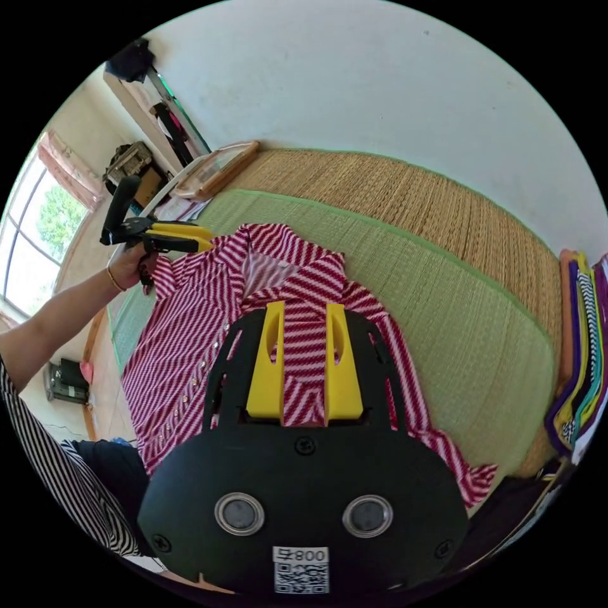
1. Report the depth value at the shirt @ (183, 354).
23.7 centimetres
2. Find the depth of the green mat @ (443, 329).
16.3 centimetres
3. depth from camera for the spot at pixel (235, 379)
6.9 centimetres
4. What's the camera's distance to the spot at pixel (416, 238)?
20.5 centimetres
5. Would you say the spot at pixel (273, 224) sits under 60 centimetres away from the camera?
yes
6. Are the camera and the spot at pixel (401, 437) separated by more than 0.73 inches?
yes
